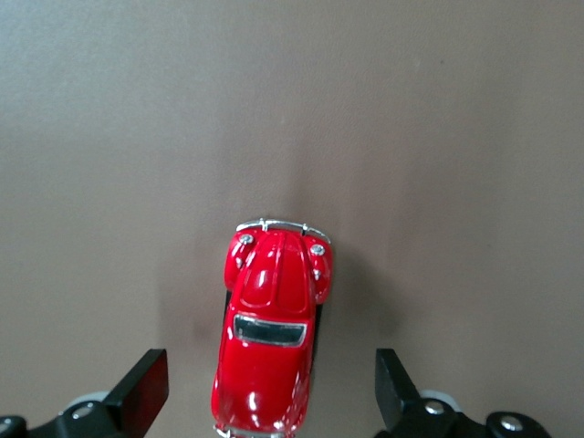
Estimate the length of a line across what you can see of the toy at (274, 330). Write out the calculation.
True size: about 3.6 cm
Opposite edges: (224, 325), (315, 335)
Size in pixels = sqrt((315 - 224)^2 + (335 - 325)^2) = 92 px
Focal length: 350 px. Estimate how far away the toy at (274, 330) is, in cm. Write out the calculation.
Depth = focal length * true size / size in pixels = 350 * 3.6 / 92 = 13.7 cm
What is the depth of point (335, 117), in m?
0.162
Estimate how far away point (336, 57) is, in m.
0.157
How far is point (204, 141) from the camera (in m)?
0.164
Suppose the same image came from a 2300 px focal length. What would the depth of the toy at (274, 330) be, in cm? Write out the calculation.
Depth = focal length * true size / size in pixels = 2300 * 3.6 / 92 = 90.0 cm
